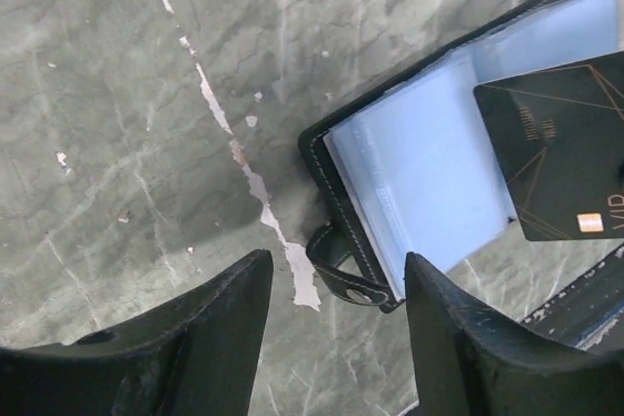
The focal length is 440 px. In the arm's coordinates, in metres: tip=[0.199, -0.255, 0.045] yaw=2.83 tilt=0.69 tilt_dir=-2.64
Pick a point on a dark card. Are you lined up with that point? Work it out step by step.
Dark card: at (567, 126)
Where the gripper would land if lowered straight down: (313, 224)
Error right in the picture ≈ 0.073 m
Error up in the picture ≈ 0.044 m
Picture right, in the arm's axes = (cos(yaw), sin(yaw)) = (cos(2.83), sin(2.83)) = (-0.952, 0.307)
Picture up, in the arm's axes = (-sin(yaw), cos(yaw)) = (-0.307, -0.952)
Move = error right × picture right + error up × picture up = 0.073 × (-0.952, 0.307) + 0.044 × (-0.307, -0.952) = (-0.083, -0.019) m
Goal = tip + move = (0.199, -0.255) + (-0.083, -0.019) = (0.116, -0.274) m
Length of the move = √((-0.083)² + (-0.019)²) = 0.085 m
Lined up (within 0.02 m)? 0.085 ≥ 0.02, so no
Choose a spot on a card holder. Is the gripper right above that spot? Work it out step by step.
Card holder: at (342, 239)
Where the gripper would land if lowered straight down: (313, 224)
Error right in the picture ≈ 0.011 m
Error up in the picture ≈ -0.009 m
Picture right, in the arm's axes = (cos(yaw), sin(yaw)) = (cos(2.83), sin(2.83)) = (-0.952, 0.307)
Picture up, in the arm's axes = (-sin(yaw), cos(yaw)) = (-0.307, -0.952)
Move = error right × picture right + error up × picture up = 0.011 × (-0.952, 0.307) + (-0.009) × (-0.307, -0.952) = (-0.008, 0.012) m
Goal = tip + move = (0.199, -0.255) + (-0.008, 0.012) = (0.191, -0.243) m
Length of the move = √((-0.008)² + 0.012²) = 0.014 m
Lined up (within 0.02 m)? 0.014 < 0.02, so yes
